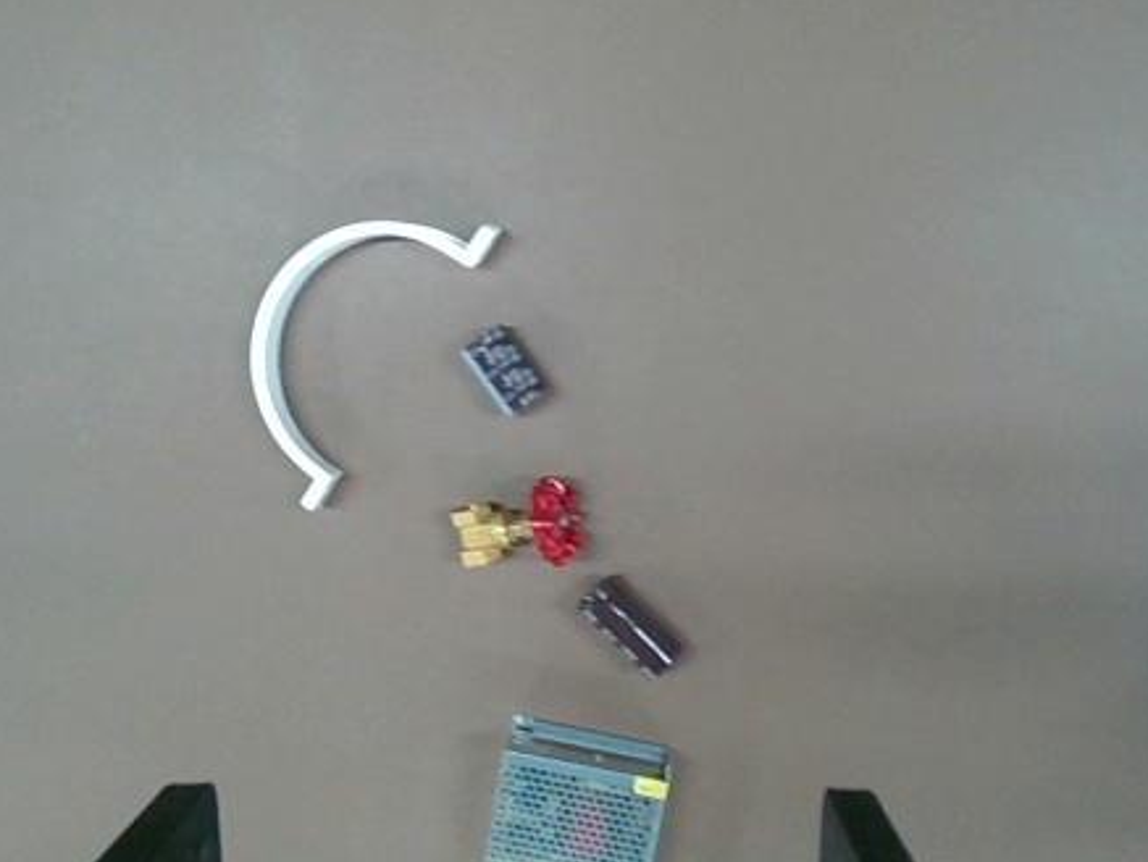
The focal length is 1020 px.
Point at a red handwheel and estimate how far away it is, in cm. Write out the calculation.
Location: (555, 503)
Endpoints: (556, 476), (556, 566)
Apparent span = 566 − 476 = 90 px
Actual span ≈ 5.1 cm
Distance = focal length × actual span ÷ apparent span = 1020 × 5.1 ÷ 90 = 57.8 cm
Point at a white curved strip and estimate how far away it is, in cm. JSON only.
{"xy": [474, 250], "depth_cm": 57.5}
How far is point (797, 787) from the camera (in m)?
0.631
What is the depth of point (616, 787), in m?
0.600
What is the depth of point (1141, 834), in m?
0.621
